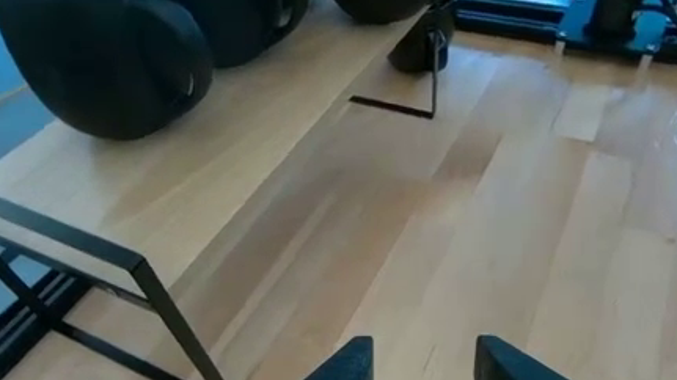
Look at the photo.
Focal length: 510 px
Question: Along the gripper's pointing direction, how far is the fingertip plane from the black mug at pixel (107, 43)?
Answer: 22.5 centimetres.

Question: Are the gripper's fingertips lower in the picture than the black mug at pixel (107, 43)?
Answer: Yes.

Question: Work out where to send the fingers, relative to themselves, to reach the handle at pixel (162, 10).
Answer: Left by 13.5 centimetres, then up by 9.5 centimetres, then forward by 23.1 centimetres.

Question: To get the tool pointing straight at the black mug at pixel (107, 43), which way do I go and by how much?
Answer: Left by 16.8 centimetres, then up by 7.7 centimetres.

